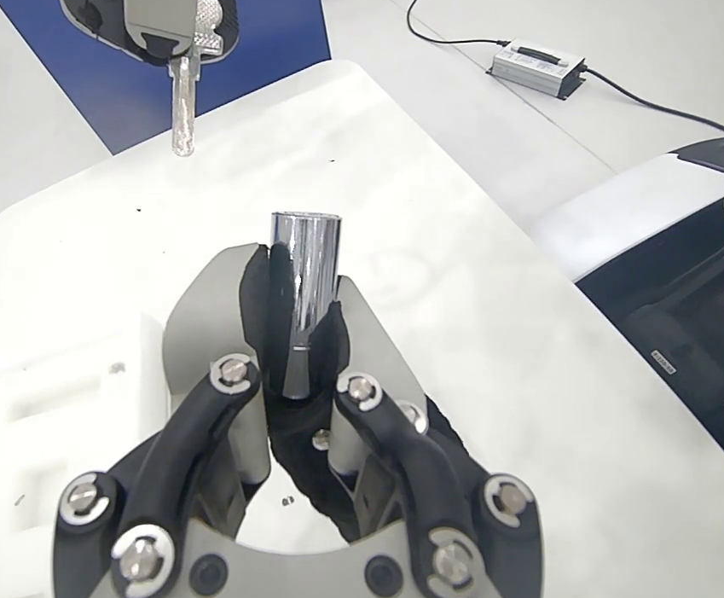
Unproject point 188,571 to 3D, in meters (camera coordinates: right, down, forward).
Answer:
(-0.026, 0.041, 0.058)

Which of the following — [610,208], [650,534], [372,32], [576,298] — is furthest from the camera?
[372,32]

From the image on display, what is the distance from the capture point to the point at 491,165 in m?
1.272

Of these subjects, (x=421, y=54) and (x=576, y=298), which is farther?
(x=421, y=54)

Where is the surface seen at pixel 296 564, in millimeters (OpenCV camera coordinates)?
(-10, 41, 62)

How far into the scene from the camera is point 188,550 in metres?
0.060

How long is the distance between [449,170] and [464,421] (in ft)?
0.876

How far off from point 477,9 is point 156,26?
202.8 cm

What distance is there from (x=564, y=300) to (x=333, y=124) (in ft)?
1.120

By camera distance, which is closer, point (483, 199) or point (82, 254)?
point (483, 199)

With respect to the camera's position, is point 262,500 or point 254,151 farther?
point 254,151

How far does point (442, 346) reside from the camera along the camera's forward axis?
0.356m

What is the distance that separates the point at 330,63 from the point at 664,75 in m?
1.350

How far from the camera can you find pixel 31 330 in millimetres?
411

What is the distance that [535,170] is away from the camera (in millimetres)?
1240

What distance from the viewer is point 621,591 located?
0.264m

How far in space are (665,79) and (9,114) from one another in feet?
9.355

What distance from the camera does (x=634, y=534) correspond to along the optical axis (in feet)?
0.913

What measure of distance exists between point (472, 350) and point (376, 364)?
26.9 cm

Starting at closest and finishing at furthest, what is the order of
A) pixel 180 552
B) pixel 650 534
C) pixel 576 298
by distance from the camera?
pixel 180 552 → pixel 650 534 → pixel 576 298

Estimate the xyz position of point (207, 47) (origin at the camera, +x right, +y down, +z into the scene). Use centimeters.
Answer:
(-5.2, -8.6, 13.0)

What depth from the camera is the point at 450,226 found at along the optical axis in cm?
41.6

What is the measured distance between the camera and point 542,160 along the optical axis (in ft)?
4.110
